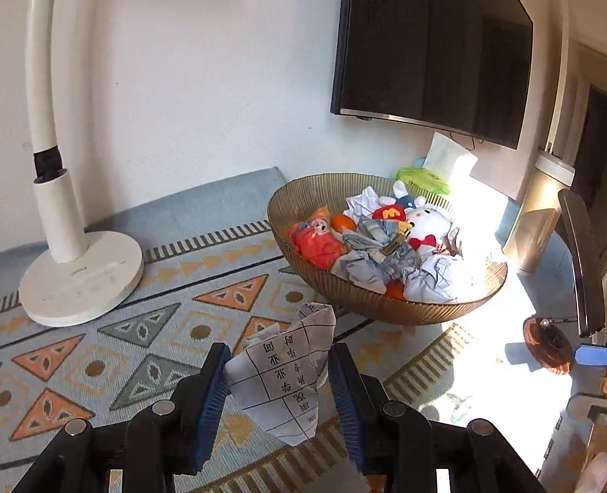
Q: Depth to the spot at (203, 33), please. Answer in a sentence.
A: Seen from the camera, the spot at (203, 33) lies at a depth of 31.0 centimetres.
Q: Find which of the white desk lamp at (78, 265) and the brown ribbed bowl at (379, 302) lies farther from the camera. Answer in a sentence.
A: Comparing how far the white desk lamp at (78, 265) and the brown ribbed bowl at (379, 302) are from the camera, the farther is the white desk lamp.
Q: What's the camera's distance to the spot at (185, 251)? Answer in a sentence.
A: The camera is separated from the spot at (185, 251) by 34.2 centimetres.
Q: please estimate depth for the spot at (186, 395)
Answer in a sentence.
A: Along the camera's viewing axis, the spot at (186, 395) is 7.8 centimetres out.
